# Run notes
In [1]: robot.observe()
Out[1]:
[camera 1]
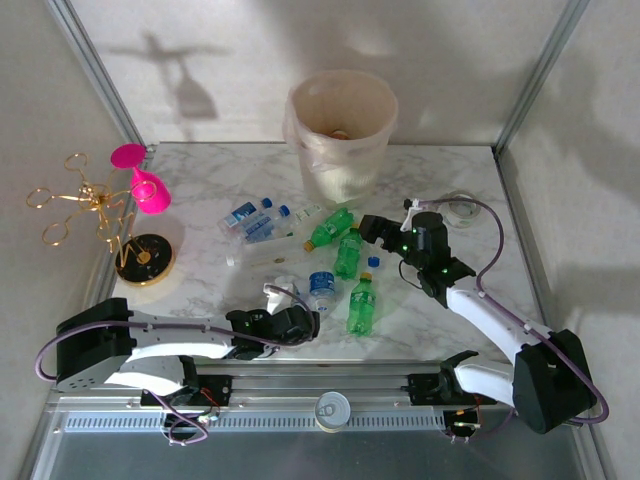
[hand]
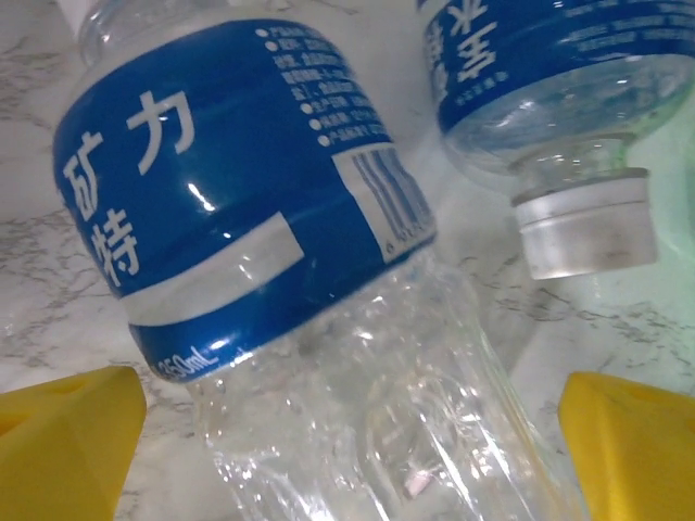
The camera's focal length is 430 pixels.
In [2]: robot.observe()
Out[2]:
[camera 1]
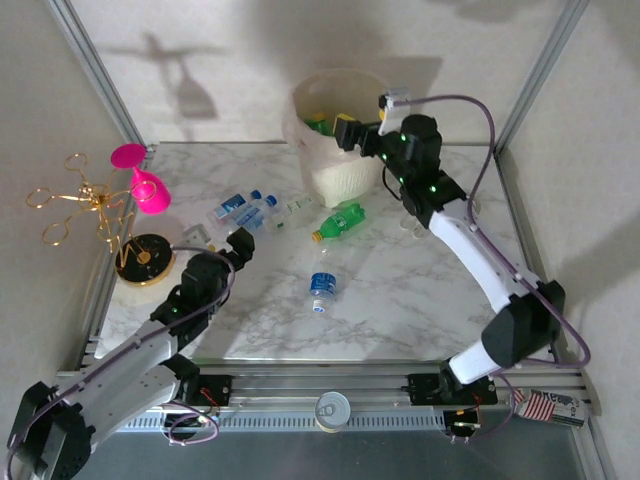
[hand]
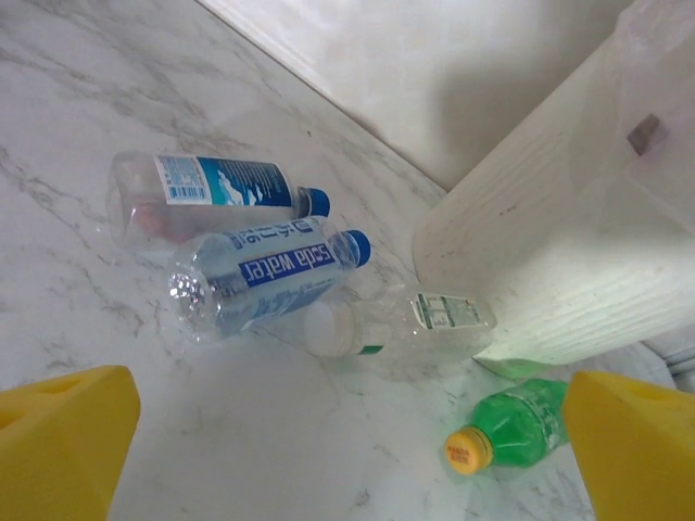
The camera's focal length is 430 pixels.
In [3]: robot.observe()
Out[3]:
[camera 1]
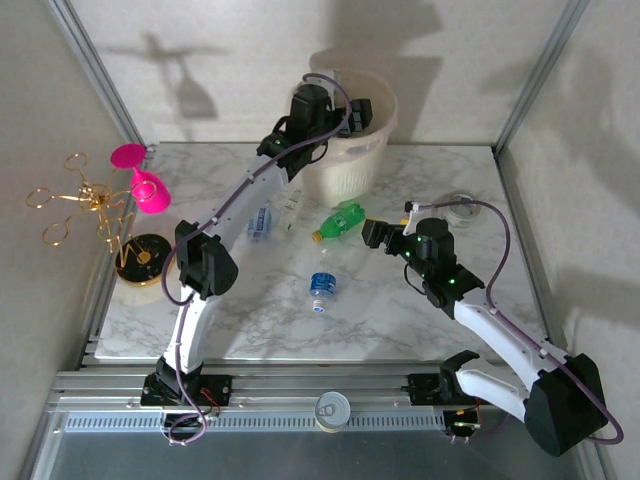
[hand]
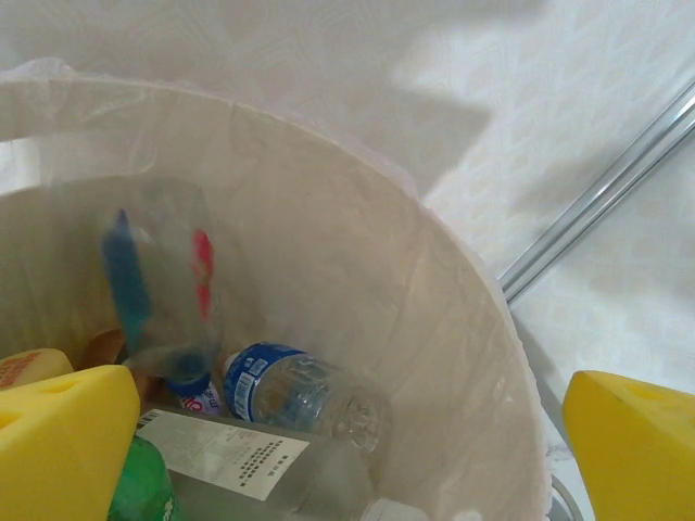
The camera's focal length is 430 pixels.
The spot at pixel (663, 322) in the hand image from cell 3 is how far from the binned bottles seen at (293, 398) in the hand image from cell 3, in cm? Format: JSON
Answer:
{"result_cm": 49.3}
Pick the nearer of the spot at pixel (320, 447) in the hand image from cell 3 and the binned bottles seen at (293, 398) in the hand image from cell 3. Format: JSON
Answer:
{"result": "spot at pixel (320, 447) in the hand image from cell 3"}
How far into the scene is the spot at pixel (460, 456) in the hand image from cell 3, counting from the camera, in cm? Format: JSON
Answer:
{"result_cm": 19.4}
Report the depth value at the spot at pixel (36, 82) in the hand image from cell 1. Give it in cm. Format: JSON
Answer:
{"result_cm": 11.3}
